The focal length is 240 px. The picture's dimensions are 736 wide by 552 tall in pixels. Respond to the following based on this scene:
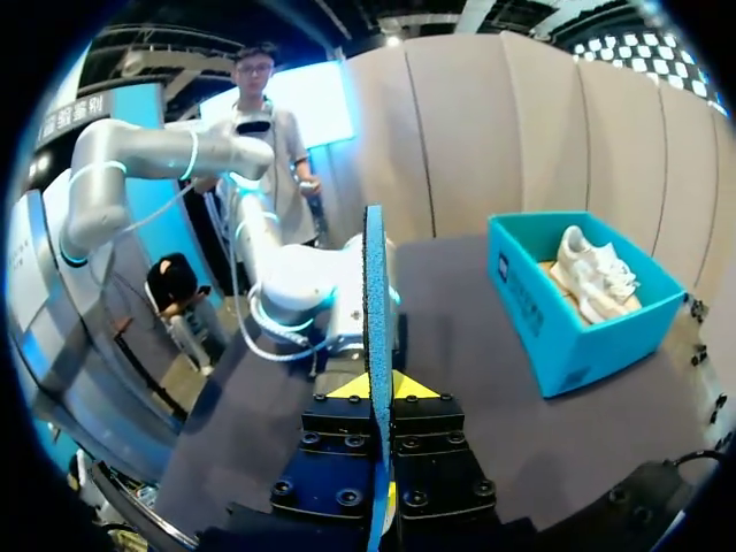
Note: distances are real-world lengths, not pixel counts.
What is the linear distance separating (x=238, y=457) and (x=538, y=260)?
76.8 centimetres

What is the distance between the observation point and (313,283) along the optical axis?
0.321 metres

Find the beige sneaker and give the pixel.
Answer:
(592, 270)

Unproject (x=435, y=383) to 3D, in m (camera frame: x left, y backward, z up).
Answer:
(-0.077, -0.343, -0.154)

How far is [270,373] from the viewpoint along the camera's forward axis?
0.411m

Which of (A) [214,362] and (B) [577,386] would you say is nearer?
(B) [577,386]

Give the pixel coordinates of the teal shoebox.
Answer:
(541, 316)

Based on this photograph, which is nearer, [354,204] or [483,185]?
[483,185]

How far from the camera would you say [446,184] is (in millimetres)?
1572

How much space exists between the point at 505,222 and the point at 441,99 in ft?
4.295

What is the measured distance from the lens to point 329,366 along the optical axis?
0.258 meters

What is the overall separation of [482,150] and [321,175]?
1200 mm

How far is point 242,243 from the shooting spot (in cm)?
41.2

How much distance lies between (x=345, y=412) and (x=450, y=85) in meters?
1.774

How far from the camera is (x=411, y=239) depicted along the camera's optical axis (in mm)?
1921

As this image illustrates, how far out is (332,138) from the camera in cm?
143.2

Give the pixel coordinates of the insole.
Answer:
[376, 299]

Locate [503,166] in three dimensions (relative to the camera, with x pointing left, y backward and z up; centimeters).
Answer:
(-79.0, -134.4, 77.8)

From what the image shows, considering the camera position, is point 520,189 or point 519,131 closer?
point 519,131

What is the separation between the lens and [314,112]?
1297 mm
